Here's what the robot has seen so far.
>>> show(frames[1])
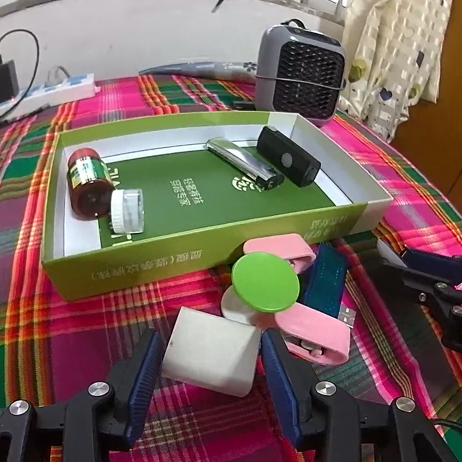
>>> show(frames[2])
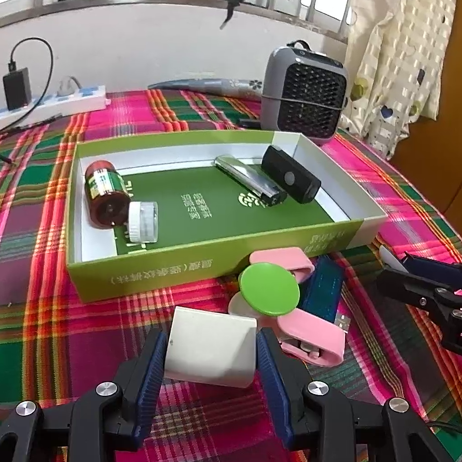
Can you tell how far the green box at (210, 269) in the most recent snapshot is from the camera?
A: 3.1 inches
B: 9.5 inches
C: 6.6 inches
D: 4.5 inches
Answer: C
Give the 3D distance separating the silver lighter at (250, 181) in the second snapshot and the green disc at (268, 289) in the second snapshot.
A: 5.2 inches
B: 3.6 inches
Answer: A
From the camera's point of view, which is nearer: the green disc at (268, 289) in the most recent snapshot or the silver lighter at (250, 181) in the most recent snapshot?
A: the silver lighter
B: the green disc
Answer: B
